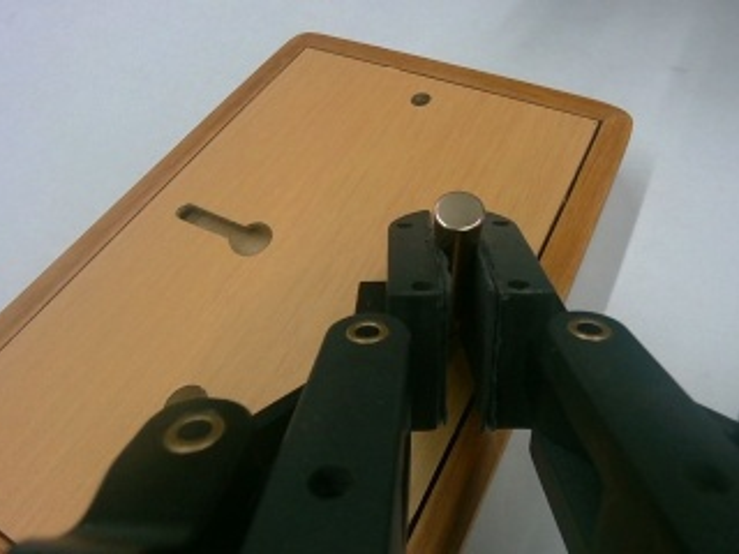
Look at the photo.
<question>Please tell me the depth of the small metal pin at 458,218 as seen from the camera. (Unit: cm) A rough figure will do.</question>
<answer>9</answer>
<question>Which is at less depth: the surface at 137,418 or the wooden board at 308,174?</question>
<answer>surface at 137,418</answer>
<question>How distant is the surface at 663,405 from the wooden board at 308,174 (cm)? A rough figure will do.</question>
<answer>11</answer>
<question>what is the distance from camera to the surface at 26,174 minus the distance to the surface at 123,416
(Unit: cm) A rough figure will do.</question>
<answer>8</answer>
<question>distance from camera to the surface at 735,248 (cm)? A rough figure will do.</question>
<answer>13</answer>
<question>Is the surface at 663,405 less than 10 centimetres out from the lens? True or false?</question>
<answer>True</answer>
<question>Is the camera more than 7 centimetres away from the surface at 682,132? True or false?</question>
<answer>True</answer>
